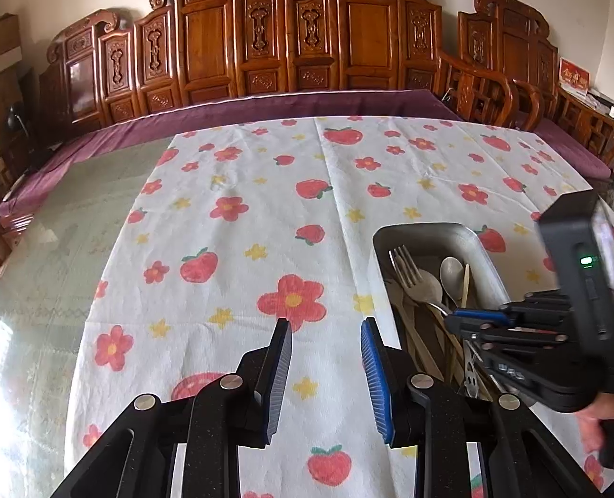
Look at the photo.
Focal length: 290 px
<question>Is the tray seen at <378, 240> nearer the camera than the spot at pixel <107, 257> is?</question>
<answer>Yes</answer>
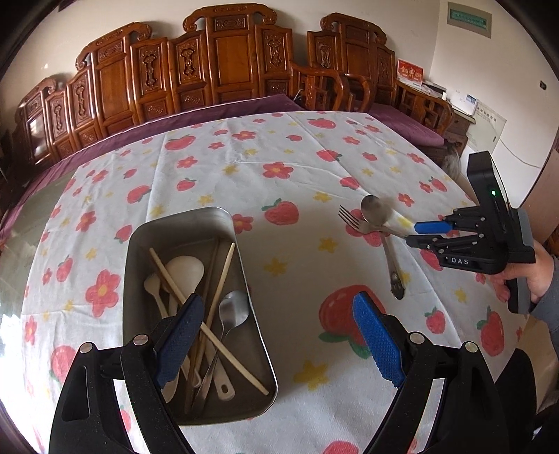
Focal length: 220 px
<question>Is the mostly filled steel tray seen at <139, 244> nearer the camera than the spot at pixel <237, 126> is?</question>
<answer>Yes</answer>
